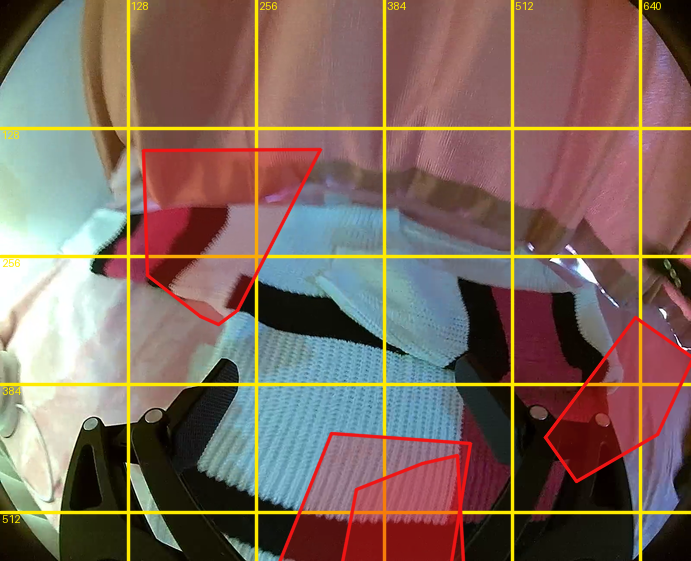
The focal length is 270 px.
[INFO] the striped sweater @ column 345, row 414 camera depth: 189 mm
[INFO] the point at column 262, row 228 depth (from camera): 312 mm
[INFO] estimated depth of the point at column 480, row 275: 298 mm
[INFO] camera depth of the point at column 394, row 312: 254 mm
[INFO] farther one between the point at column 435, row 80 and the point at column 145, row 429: the point at column 435, row 80
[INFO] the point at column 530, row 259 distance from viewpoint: 329 mm
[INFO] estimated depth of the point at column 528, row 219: 325 mm
